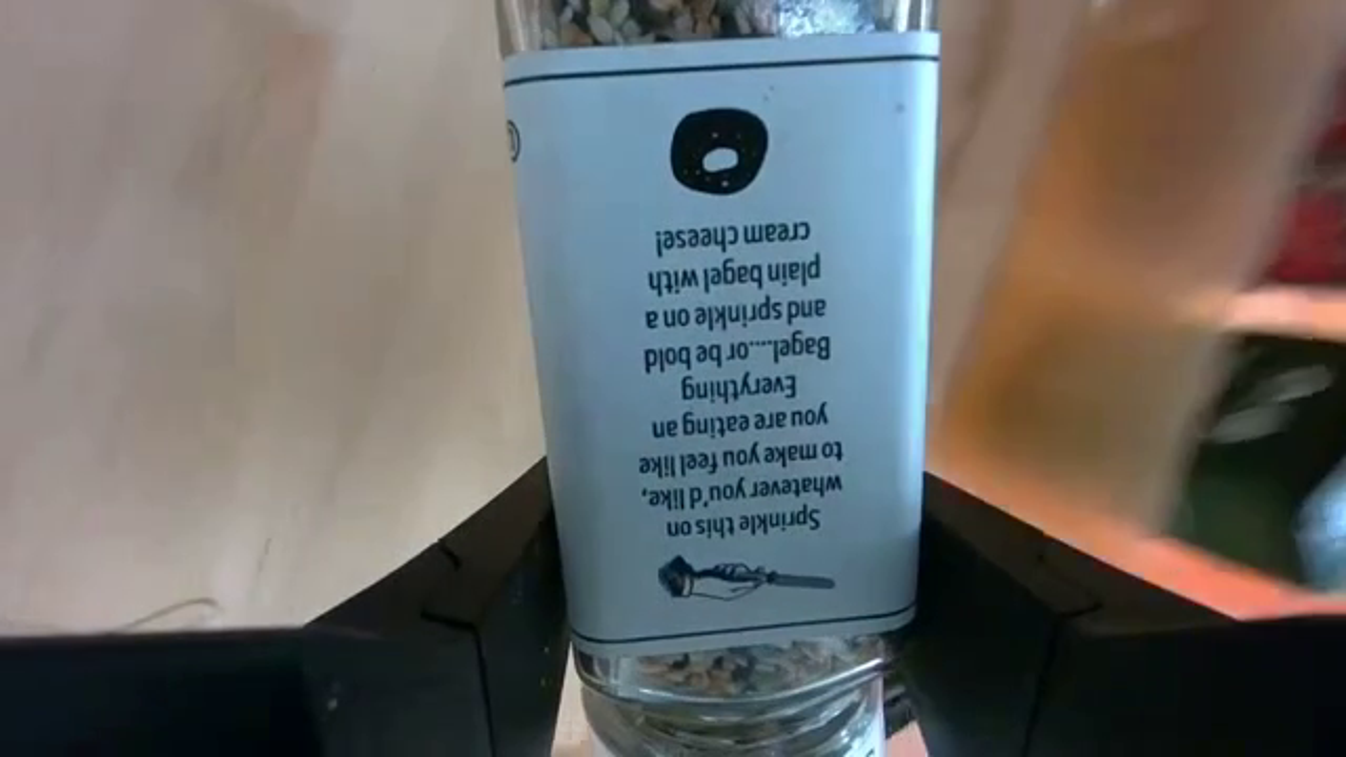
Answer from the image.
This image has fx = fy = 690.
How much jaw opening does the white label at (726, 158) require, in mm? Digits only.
39

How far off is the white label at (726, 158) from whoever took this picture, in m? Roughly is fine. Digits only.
0.06

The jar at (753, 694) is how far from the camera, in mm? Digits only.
79

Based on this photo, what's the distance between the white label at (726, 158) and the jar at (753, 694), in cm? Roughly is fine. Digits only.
6

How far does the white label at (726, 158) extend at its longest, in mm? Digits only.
61

